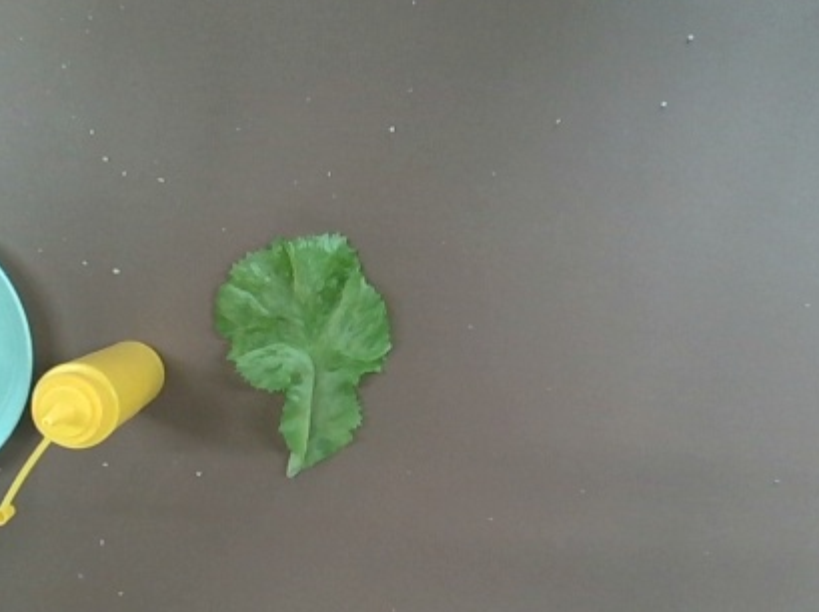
- If the lettuce leaf were shoved sideways into the yellow squeeze bottle at pixel (87, 397), which side of the lettuce leaf would take the hit, right or left, as the camera sees it?
- left
- In this photo, which edge of the yellow squeeze bottle at pixel (87, 397) faces toward the lettuce leaf: right or left?
- right
